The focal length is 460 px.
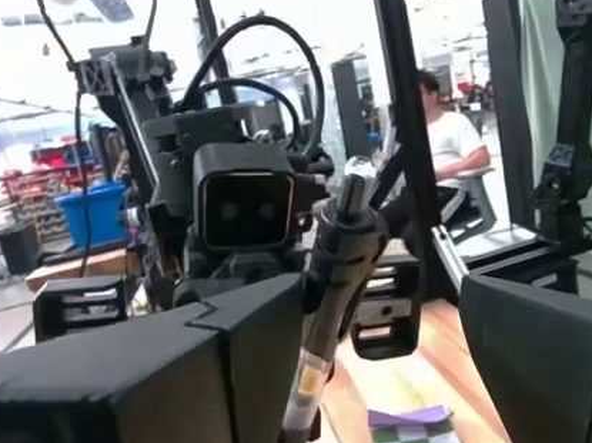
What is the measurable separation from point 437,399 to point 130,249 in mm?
1354

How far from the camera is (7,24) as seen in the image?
456.3 cm

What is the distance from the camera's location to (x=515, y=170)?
3.02 metres

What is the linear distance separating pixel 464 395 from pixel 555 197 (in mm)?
413

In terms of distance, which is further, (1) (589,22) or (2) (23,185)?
(2) (23,185)

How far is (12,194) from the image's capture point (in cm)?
488.8

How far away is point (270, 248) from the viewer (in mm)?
241

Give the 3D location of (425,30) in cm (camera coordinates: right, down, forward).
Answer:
(105.9, -155.8, 365.1)

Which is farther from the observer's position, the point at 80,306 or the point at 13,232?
the point at 13,232

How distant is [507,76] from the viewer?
2.92 meters

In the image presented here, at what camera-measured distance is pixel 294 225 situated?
24.6 centimetres

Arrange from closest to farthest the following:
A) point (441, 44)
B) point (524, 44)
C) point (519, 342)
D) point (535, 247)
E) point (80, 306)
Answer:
point (519, 342) → point (80, 306) → point (535, 247) → point (524, 44) → point (441, 44)

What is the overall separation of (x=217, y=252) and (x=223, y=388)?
0.17 metres

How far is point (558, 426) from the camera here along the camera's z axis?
0.07 m

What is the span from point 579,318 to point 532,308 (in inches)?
0.44

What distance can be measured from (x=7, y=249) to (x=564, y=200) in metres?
5.41

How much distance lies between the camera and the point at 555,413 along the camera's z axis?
0.242ft

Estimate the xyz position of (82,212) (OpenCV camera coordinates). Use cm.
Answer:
(-80.9, -3.3, 185.6)

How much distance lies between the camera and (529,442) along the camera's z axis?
8.0 centimetres

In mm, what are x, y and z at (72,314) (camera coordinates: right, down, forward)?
(-96, 40, 210)

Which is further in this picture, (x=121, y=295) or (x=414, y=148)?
(x=414, y=148)

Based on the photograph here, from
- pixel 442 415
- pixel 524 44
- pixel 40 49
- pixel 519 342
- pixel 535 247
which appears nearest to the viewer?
pixel 519 342

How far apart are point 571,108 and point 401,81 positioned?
11.57 inches
